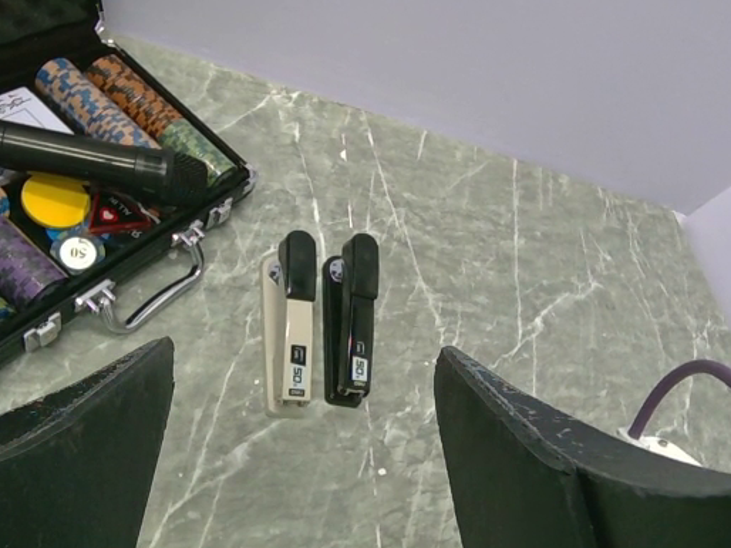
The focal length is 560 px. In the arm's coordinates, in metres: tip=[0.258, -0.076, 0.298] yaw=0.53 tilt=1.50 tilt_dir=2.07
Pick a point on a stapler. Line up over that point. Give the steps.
Stapler: at (350, 274)
Going straight down, the gripper lands at: (138, 540)
Error right in the picture ~ 0.132 m
Error up in the picture ~ 0.222 m
Picture right, in the arm's axes = (cos(yaw), sin(yaw)) = (cos(0.53), sin(0.53)) = (0.863, 0.506)
Picture up, in the arm's axes = (-sin(yaw), cos(yaw)) = (-0.506, 0.863)
Move = error right * picture right + error up * picture up = 0.132 * (0.863, 0.506) + 0.222 * (-0.506, 0.863) = (0.002, 0.258) m
New position = tip + move = (0.258, -0.076) + (0.002, 0.258) = (0.260, 0.182) m
Length of the move = sqrt(0.002**2 + 0.258**2) = 0.258 m
Lined up already (within 0.02 m)? 0.258 >= 0.02, so no
